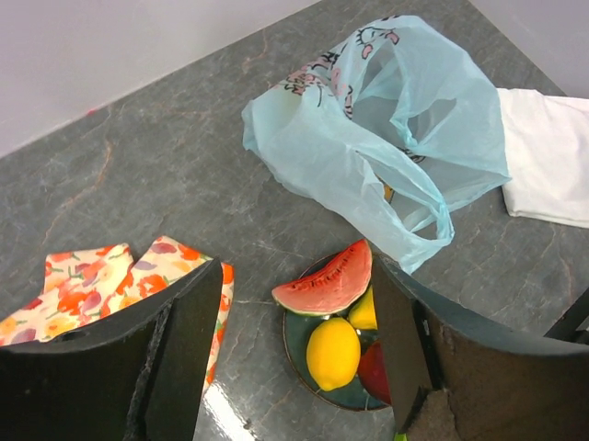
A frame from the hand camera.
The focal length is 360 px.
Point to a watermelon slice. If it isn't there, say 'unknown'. x=327, y=280
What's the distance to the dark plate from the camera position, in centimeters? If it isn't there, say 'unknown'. About 47.8 centimeters from the camera.
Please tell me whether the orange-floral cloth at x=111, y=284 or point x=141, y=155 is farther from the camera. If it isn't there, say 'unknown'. The more distant is point x=141, y=155.
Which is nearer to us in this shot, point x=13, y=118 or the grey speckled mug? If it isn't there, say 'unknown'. unknown
